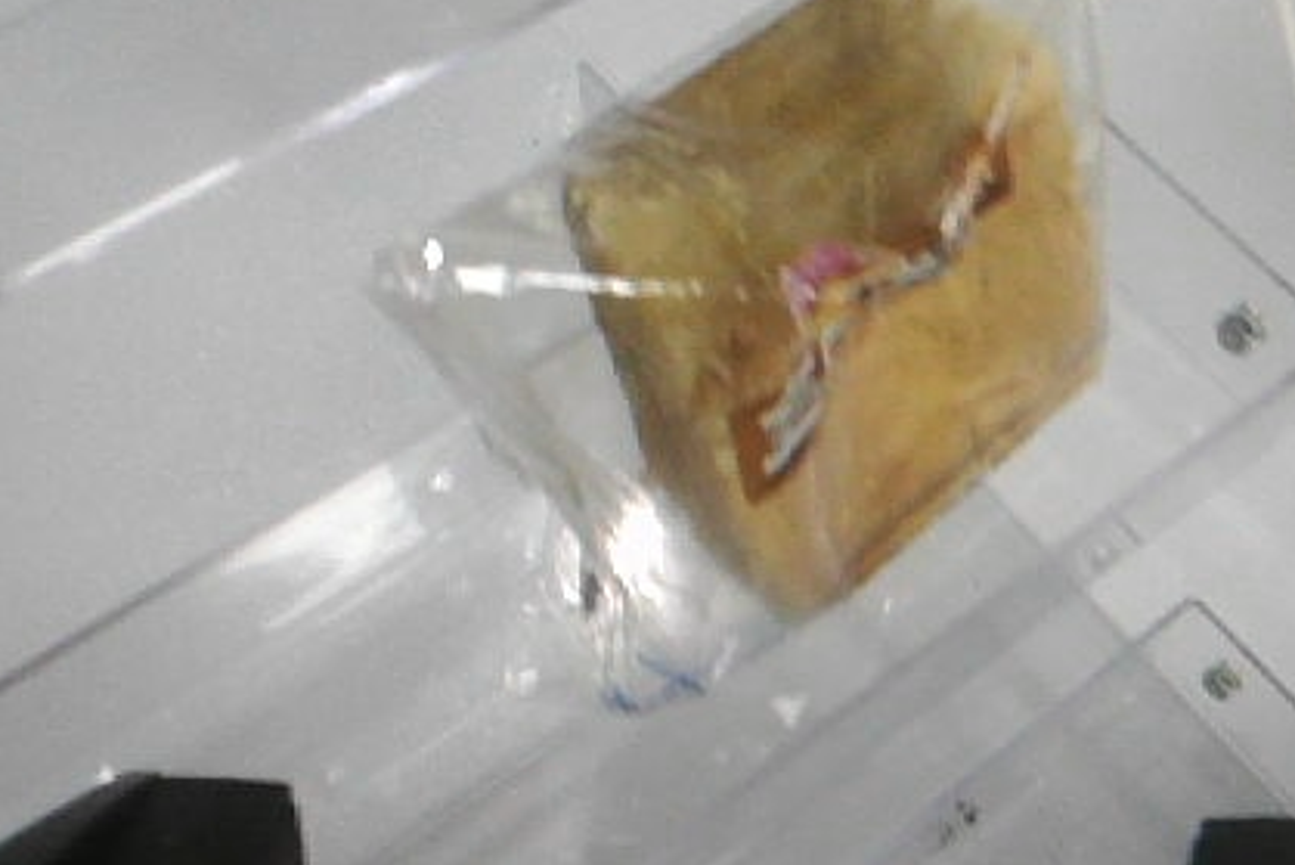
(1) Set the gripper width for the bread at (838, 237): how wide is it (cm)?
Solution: 7.7 cm
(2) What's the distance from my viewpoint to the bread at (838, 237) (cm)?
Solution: 19.3 cm
